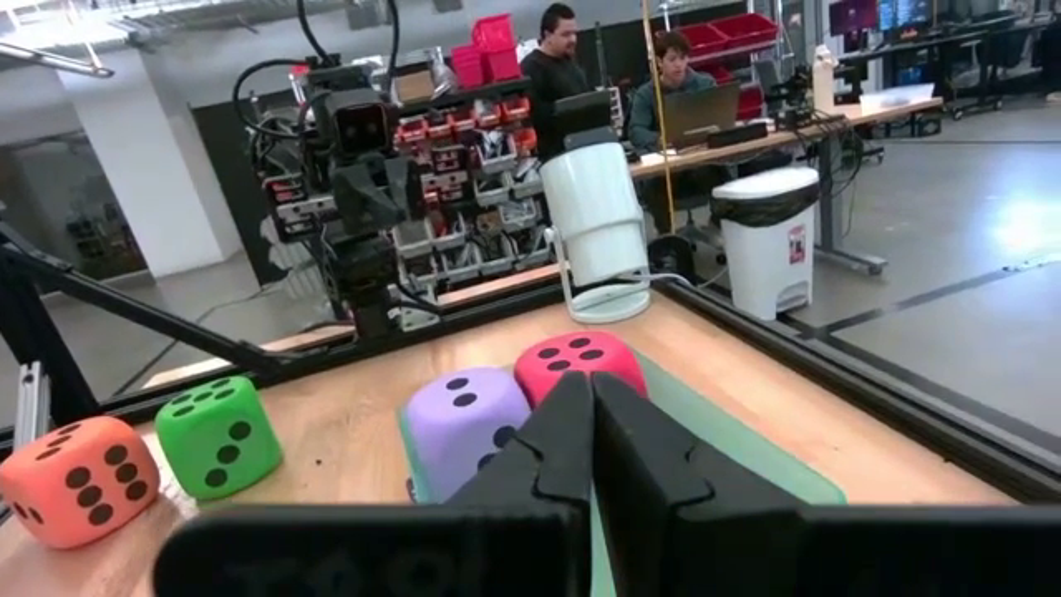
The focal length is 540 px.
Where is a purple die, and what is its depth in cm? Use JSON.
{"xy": [469, 408], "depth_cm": 35.4}
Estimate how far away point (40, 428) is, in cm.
57.3
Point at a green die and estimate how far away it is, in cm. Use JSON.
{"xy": [219, 441], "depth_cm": 45.1}
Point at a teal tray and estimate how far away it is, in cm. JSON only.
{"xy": [705, 420], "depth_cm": 34.5}
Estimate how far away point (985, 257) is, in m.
2.46
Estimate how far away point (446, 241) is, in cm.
228.5
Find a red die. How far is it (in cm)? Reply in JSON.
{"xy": [584, 350], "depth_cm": 39.8}
